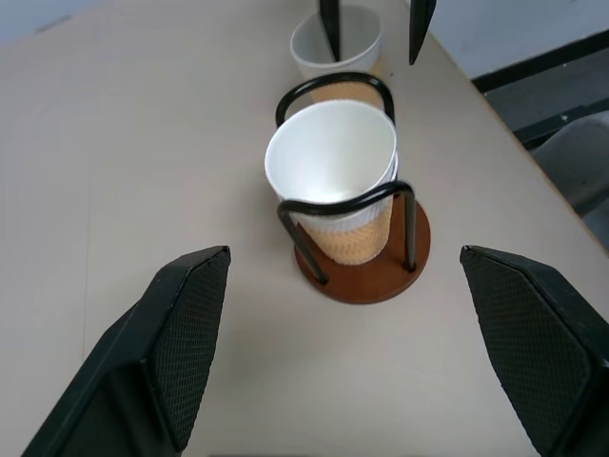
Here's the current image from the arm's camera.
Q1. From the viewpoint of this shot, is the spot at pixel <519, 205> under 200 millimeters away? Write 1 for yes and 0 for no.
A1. 0

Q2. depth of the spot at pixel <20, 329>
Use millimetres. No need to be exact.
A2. 333 millimeters.

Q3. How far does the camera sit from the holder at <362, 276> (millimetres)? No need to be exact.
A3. 267 millimeters.

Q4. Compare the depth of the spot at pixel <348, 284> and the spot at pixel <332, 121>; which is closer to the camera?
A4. The spot at pixel <332, 121>.

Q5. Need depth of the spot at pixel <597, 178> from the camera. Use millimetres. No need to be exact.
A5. 383 millimeters.

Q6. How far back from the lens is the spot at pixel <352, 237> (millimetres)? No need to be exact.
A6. 215 millimeters.

